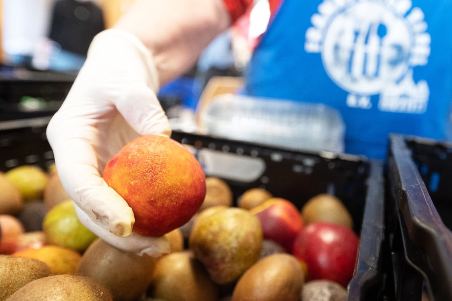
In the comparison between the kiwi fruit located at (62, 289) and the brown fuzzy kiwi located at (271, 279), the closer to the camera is the kiwi fruit.
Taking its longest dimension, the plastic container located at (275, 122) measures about 21 centimetres.
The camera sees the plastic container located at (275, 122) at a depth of 80 centimetres.
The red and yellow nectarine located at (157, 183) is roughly 7 centimetres across.
